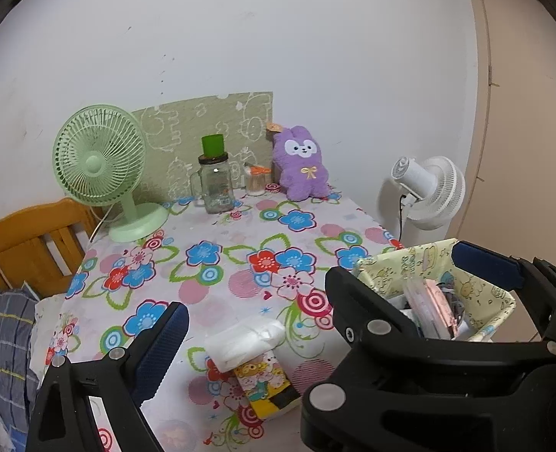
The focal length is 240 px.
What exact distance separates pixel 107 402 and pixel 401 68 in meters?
1.002

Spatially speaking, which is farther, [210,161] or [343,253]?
[210,161]

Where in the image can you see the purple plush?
[303,165]

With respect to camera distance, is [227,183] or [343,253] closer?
[343,253]

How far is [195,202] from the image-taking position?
2.082 ft

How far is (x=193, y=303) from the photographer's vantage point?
33.2 cm

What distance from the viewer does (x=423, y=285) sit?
251 mm

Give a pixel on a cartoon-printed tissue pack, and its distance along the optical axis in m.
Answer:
(266, 389), 0.201 m

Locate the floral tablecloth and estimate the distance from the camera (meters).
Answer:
[237,239], 0.472 meters

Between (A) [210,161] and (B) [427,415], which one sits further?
(A) [210,161]

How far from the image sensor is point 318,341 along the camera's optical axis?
27.6 centimetres

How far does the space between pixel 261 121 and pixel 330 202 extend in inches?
11.86

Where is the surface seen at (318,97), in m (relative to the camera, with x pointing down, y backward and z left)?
(-0.391, -0.631, -0.120)

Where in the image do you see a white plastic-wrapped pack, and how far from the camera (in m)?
(245, 341), 0.224 m

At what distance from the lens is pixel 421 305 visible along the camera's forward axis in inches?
8.97

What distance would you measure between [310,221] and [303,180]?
128 millimetres

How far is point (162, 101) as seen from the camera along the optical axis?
1.673 feet

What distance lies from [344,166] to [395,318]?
78.2 cm

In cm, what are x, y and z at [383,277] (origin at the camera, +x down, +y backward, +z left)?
(6.6, -28.0, -13.7)

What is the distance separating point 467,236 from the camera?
38.93 inches

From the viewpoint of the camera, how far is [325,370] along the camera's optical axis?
0.787 ft
